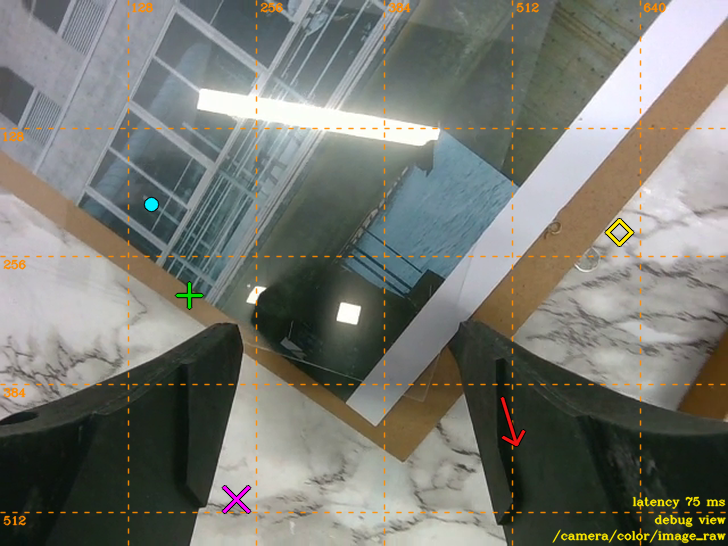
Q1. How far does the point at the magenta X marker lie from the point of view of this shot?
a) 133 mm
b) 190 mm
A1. b

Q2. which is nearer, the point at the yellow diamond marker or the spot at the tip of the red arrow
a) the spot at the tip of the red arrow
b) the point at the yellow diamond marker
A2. a

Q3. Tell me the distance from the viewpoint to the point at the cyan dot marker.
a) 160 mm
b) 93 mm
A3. a

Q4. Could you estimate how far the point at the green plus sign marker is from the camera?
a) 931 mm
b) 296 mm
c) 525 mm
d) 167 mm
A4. d

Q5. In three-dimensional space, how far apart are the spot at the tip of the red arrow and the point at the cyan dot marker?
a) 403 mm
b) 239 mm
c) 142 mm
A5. c

